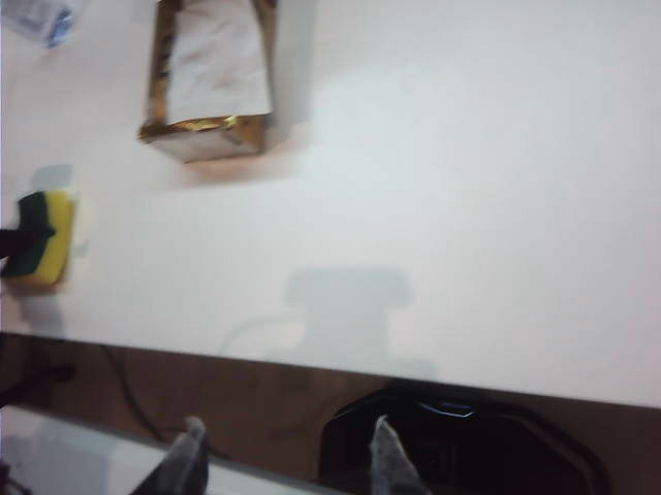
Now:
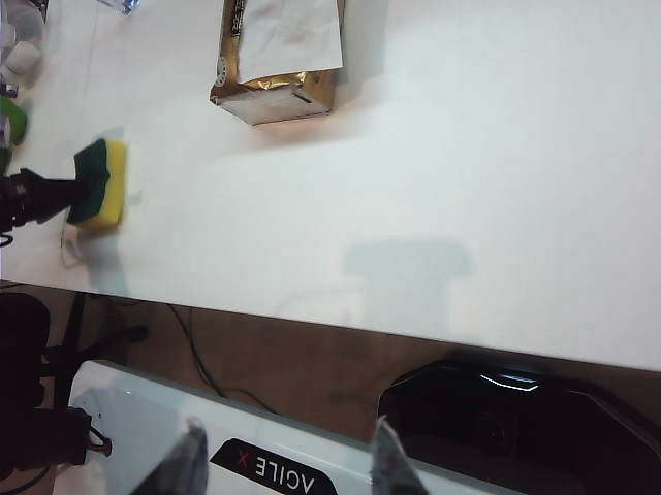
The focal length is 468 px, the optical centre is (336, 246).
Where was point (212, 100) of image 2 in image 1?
[140, 139]
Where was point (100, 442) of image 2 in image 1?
[19, 493]
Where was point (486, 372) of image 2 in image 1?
[425, 400]
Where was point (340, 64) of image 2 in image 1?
[268, 110]
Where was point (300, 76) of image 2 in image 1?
[229, 120]
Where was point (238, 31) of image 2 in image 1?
[165, 74]
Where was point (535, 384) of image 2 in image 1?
[471, 409]
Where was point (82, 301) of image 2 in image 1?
[2, 342]
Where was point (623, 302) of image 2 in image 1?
[529, 336]
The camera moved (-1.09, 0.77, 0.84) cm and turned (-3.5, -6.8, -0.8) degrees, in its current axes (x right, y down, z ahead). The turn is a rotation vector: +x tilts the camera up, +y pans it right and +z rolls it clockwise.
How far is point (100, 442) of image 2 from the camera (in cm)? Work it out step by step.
In image 1: (19, 493)
Lens distortion: small
Without the rotation = (19, 493) rotated by (3.5, 6.8, 0.8) degrees = (99, 439)
Shift in y = 439 - 442 = -3 px, too small to triangulate
Depth ~ 52.8 cm
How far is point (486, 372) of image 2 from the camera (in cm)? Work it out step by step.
In image 1: (425, 400)
Lens distortion: small
Without the rotation = (425, 400) rotated by (3.5, 6.8, 0.8) degrees = (480, 375)
Shift in x = 480 - 486 = -6 px, too small to triangulate
Depth ~ 100.1 cm
